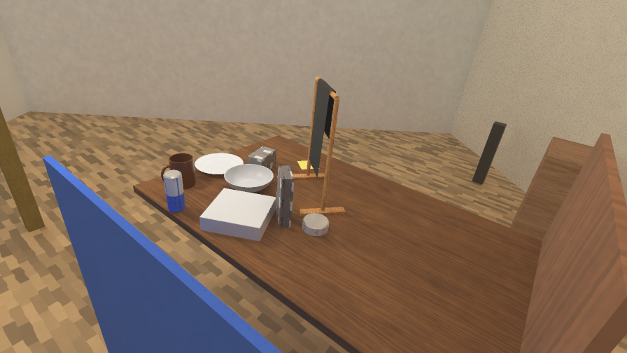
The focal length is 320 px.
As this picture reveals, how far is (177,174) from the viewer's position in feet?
3.31

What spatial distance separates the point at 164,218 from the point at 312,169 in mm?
1307

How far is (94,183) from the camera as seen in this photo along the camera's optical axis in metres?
2.47

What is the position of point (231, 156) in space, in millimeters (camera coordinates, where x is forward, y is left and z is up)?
(1408, 355, 87)

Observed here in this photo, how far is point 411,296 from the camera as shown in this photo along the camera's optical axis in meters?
0.84

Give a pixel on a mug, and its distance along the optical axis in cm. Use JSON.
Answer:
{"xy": [182, 167], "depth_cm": 113.8}

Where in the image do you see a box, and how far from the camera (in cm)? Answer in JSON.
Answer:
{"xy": [284, 196], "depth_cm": 98.0}

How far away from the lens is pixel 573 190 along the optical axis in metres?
0.95

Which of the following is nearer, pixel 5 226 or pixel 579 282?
pixel 579 282

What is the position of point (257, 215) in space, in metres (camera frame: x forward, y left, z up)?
(0.999, 0.174, -0.120)

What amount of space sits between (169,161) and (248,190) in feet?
0.96

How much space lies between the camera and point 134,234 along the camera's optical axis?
0.68 meters

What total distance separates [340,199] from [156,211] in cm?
157.6

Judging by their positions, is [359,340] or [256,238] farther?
[256,238]

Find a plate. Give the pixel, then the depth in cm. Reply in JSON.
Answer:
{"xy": [217, 163], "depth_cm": 137.1}

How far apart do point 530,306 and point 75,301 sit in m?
1.88

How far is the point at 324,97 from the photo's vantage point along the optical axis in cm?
103.1

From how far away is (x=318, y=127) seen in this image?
1.10m

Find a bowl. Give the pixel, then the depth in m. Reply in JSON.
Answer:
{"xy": [248, 177], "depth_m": 1.282}

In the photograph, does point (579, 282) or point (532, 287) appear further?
point (532, 287)

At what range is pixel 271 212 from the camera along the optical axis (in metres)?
1.07
